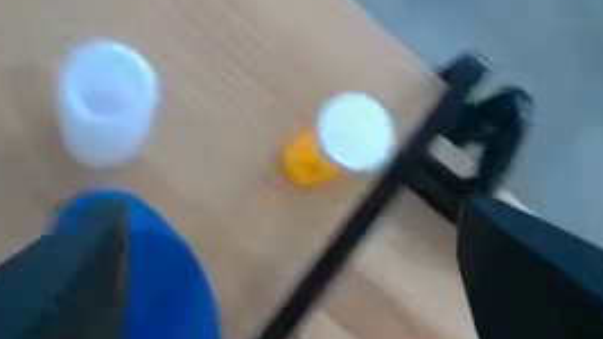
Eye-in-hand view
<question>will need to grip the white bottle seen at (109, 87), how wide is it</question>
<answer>A gripper closing on the white bottle seen at (109, 87) needs an opening of about 32 millimeters.</answer>
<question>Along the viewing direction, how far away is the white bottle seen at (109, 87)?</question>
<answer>The z-distance from the camera to the white bottle seen at (109, 87) is 235 millimeters.</answer>
